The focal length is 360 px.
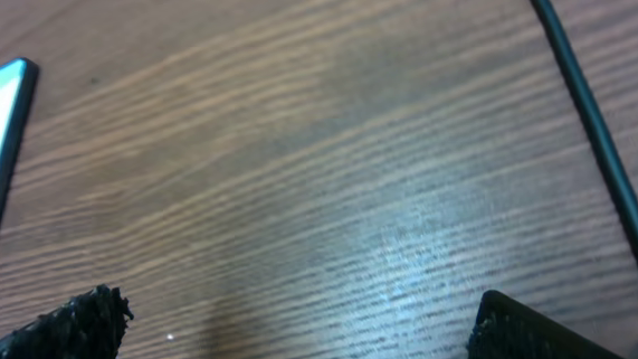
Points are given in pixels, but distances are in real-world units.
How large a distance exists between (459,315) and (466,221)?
0.093 feet

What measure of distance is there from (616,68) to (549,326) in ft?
0.305

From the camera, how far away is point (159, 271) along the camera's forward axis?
14.4cm

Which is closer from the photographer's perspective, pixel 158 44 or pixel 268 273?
pixel 268 273

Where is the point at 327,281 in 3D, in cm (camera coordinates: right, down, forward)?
(0.3, 3.4, 12.2)

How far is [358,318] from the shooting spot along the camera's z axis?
115mm

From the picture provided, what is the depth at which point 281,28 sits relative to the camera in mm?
175

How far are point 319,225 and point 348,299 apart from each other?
0.089 feet

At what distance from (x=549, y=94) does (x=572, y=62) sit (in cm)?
1.4

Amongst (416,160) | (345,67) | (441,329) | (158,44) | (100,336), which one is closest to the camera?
(100,336)

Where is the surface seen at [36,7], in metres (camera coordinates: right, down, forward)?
(-0.224, -0.136, 0.273)

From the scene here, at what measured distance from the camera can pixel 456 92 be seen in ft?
0.437

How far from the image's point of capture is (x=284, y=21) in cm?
17.6

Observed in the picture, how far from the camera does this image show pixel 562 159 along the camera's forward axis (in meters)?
0.114

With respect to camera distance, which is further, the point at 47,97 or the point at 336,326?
the point at 47,97

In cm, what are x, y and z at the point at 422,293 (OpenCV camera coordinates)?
(3.1, 3.5, 11.2)

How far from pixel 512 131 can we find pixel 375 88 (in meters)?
0.051

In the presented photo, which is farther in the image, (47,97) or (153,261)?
(47,97)

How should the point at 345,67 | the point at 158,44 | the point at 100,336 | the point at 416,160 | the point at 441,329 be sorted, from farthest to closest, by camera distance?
1. the point at 158,44
2. the point at 345,67
3. the point at 416,160
4. the point at 441,329
5. the point at 100,336

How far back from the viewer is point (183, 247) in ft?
0.474

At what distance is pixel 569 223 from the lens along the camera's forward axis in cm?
10.7

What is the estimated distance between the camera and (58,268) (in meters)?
0.161

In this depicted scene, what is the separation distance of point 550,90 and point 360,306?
3.76 inches
